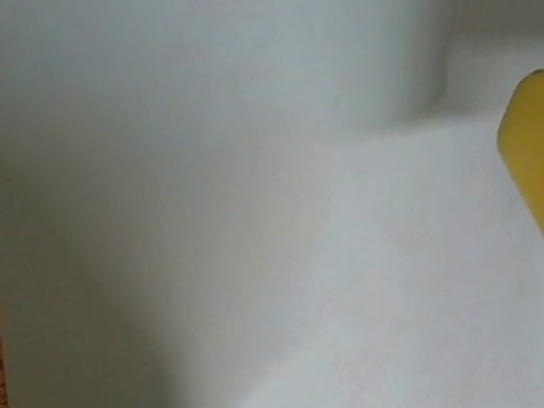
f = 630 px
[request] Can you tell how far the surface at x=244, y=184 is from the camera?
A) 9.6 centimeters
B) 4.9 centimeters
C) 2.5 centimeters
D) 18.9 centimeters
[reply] A
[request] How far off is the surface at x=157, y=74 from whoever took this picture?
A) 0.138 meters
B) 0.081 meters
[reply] B
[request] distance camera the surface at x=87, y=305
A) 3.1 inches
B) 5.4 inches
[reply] A
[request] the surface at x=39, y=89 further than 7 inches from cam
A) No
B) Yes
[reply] A
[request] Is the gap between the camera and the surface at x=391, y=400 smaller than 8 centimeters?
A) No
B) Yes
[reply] A
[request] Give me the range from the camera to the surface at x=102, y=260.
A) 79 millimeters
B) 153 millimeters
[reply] A
